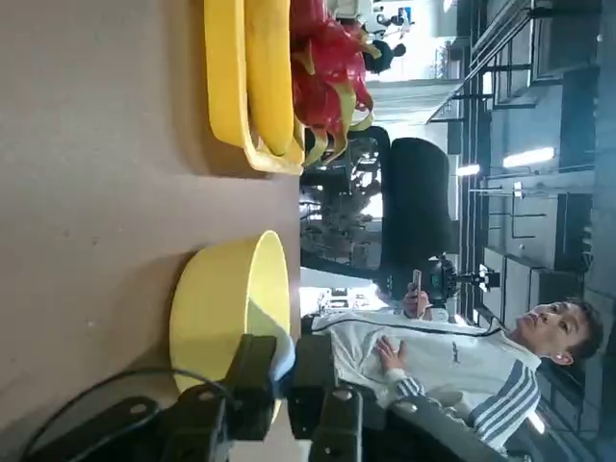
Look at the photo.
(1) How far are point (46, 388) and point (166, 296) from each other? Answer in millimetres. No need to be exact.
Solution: Straight line: 80mm.
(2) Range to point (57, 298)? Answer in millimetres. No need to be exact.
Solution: Somewhere near 126mm.
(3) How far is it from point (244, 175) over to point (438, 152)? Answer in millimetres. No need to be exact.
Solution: Around 969mm, point to point.
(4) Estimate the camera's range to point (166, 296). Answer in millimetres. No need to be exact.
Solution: The depth is 199mm.
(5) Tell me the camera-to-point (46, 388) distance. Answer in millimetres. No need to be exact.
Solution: Roughly 121mm from the viewpoint.
